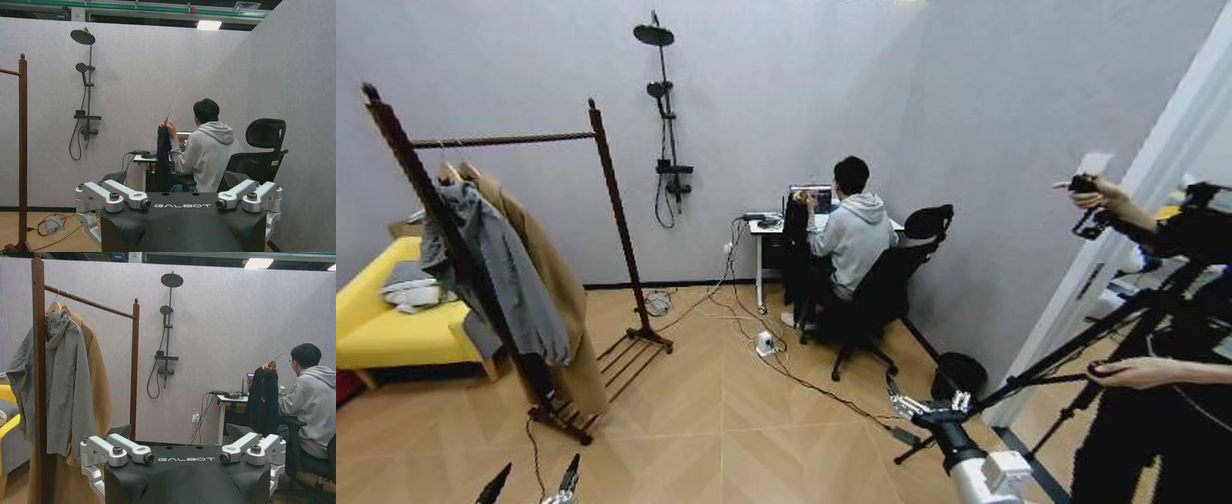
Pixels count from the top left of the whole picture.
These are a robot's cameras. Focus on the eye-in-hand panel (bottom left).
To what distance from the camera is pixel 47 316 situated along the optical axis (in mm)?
989

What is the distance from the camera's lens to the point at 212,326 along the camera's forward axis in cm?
244.8

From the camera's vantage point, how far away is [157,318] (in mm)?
2464

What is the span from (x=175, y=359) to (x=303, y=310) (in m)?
1.591

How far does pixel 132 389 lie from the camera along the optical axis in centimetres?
167.7

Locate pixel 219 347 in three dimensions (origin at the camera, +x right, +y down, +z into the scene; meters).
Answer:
(0.597, -0.405, 2.470)

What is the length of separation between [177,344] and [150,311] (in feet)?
1.644

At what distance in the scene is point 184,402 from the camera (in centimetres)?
255.4

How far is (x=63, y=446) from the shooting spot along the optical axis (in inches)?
36.93

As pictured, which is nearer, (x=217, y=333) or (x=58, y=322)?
(x=58, y=322)

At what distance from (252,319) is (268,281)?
1.514 feet

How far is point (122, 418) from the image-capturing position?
8.551 ft

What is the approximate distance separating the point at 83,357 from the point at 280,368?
2.283 meters

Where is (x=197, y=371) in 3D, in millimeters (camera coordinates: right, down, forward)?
(344, -117, 2510)

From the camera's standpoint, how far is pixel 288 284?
2.364m

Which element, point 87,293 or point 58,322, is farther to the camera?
point 87,293
